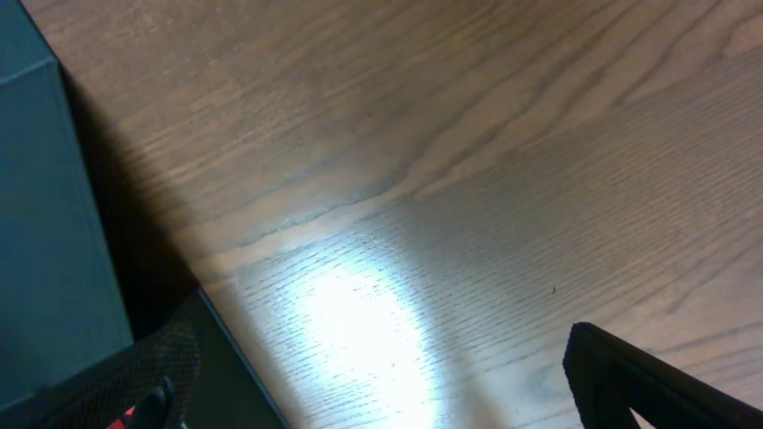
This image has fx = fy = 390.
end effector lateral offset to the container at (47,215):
Left 7.3in.
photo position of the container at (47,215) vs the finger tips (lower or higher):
Higher.
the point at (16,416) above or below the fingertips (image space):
Below.
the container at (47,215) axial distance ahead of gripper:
4.7in.
